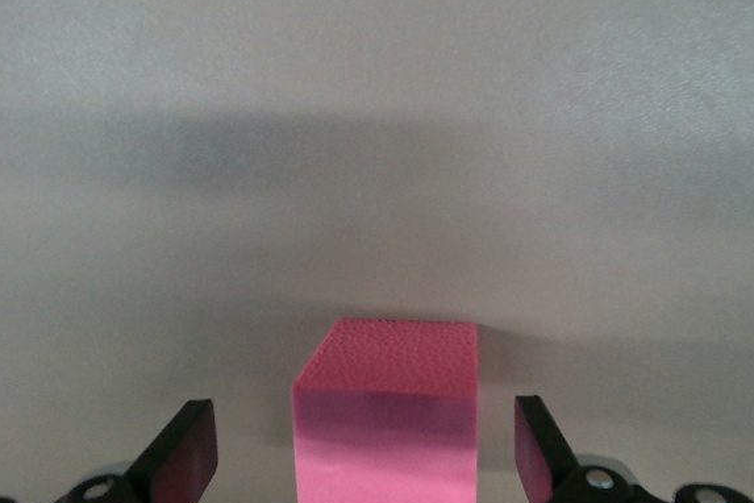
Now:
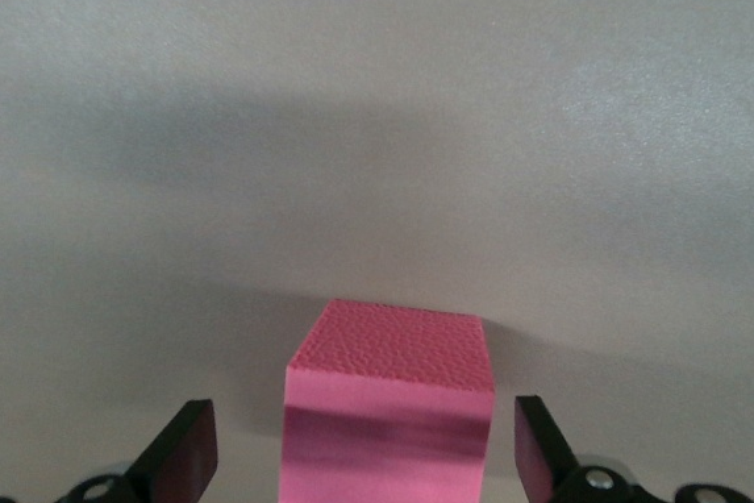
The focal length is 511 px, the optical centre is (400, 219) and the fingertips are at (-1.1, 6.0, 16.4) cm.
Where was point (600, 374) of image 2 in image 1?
[598, 369]
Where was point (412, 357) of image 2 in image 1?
[406, 368]
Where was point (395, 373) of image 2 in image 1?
[388, 384]
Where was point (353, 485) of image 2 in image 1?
[362, 488]
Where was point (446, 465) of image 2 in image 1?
[443, 469]
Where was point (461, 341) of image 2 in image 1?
[453, 349]
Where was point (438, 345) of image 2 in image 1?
[432, 354]
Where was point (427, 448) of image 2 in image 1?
[423, 453]
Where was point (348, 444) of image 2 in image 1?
[352, 451]
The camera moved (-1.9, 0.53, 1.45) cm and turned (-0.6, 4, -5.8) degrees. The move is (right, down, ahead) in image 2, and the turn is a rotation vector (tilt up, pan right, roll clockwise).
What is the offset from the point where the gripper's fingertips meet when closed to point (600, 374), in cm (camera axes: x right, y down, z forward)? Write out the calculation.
Same point in image 1: (598, 369)
Lens distortion: small
Without the rotation = (598, 369) rotated by (0.6, -4, 5.8) degrees = (542, 377)
Shift in x = 542 − 600 = -58 px
Pixels from centre = 542 − 400 = 142 px
Depth = (focal length × move right − pixels from centre × move ahead) ÷ shift = (511 × (-1.9) − 142 × 1.45) ÷ (-58) = (-970.9 − 205.9) ÷ (-58) = -1176.8 ÷ (-58) = 20.3 cm
Right of the camera = (x − centre x) × depth ÷ focal length = (600 − 400) × 20.3 ÷ 511 = 7.9 cm
Down from the camera = (y − centre y) × depth ÷ focal length = (374 − 219) × 20.3 ÷ 511 = 6.2 cm
From the fingertips = (right, down, depth) − fingertips = (7.9, 6.2, 20.3) − (-1.1, 6.0, 16.4) = (9.0, 0.2, 3.9) cm
Between the fingers? no
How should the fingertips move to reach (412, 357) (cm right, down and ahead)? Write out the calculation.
Same point in image 1: (406, 368)
Lens distortion: small
Without the rotation = (406, 368) rotated by (0.6, -4, 5.8) degrees = (356, 361)
Shift in x = 356 − 412 = -56 px
Pixels from centre = 356 − 400 = -44 px
Depth = (focal length × move right − pixels from centre × move ahead) ÷ shift = (511 × (-1.9) − (-44) × 1.45) ÷ (-56) = (-970.9 − (-63.8)) ÷ (-56) = -907.1 ÷ (-56) = 16.2 cm
Right of the camera = (x − centre x) × depth ÷ focal length = (412 − 400) × 16.2 ÷ 511 = 0.4 cm
Down from the camera = (y − centre y) × depth ÷ focal length = (357 − 219) × 16.2 ÷ 511 = 4.4 cm
From the fingertips = (right, down, depth) − fingertips = (0.4, 4.4, 16.2) − (-1.1, 6.0, 16.4) = (1.5, -1.6, -0.2) cm
Between the fingers? maybe
